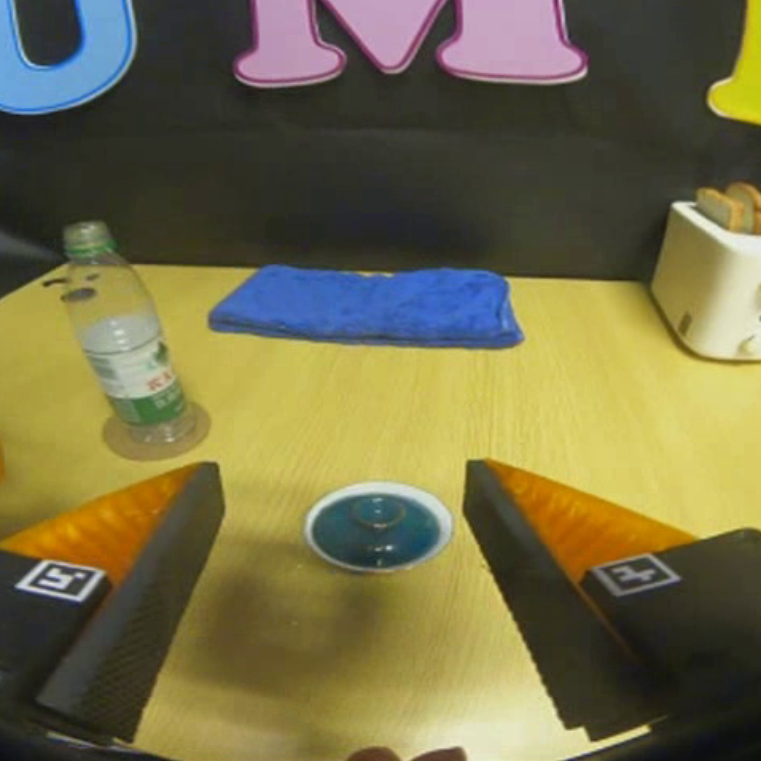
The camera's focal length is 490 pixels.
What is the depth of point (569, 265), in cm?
54.1
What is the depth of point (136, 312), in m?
0.290
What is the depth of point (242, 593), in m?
0.234
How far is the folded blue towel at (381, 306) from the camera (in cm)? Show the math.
Real size ≈ 33.9 cm
Edges: (219, 303), (513, 310)
Size in the image = √((513 − 219)² + (310 − 303)²) = 294 px
Distance = focal length × real size ÷ size in the image = 490 × 33.9 ÷ 294 = 56.5 cm
